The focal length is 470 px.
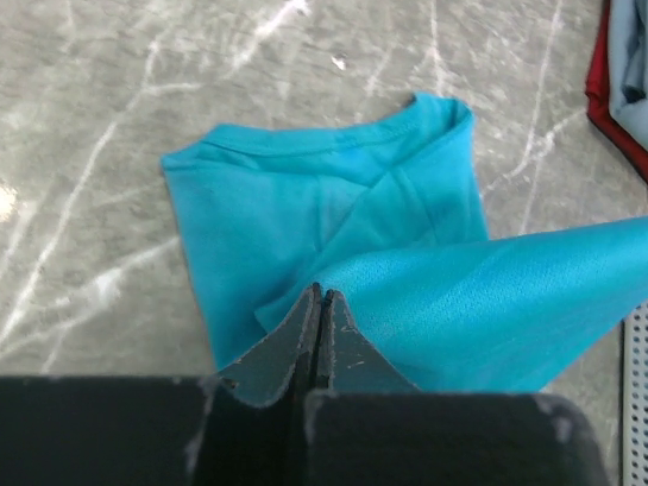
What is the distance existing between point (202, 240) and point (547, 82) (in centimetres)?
35.4

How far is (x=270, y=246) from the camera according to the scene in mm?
249

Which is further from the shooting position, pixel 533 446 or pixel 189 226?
pixel 189 226

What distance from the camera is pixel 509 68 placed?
15.19 inches

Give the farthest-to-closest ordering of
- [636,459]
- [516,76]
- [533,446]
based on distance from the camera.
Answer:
[636,459] > [516,76] > [533,446]

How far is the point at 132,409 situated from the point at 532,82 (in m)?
0.448

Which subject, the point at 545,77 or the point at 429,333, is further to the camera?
the point at 545,77

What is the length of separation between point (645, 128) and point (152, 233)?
1.465ft

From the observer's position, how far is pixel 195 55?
24.0 cm

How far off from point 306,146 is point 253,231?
0.060 meters

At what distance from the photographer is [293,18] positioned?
27.2 cm

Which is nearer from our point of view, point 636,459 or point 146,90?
point 146,90

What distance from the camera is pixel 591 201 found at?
451 millimetres

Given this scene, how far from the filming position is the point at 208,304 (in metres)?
0.234

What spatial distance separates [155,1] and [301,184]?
11.5cm

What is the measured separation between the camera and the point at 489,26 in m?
0.373

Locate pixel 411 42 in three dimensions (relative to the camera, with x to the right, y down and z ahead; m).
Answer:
(0.062, -0.142, 0.325)

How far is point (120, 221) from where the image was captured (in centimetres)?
21.8

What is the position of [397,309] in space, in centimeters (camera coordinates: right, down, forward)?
(2.7, 2.4, 16.9)

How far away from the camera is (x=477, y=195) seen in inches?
13.16

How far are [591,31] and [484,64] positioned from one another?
0.195 meters

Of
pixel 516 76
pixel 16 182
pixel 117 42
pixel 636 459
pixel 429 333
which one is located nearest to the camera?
pixel 429 333

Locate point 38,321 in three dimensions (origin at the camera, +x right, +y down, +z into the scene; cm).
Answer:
(-12.0, 3.3, 19.9)
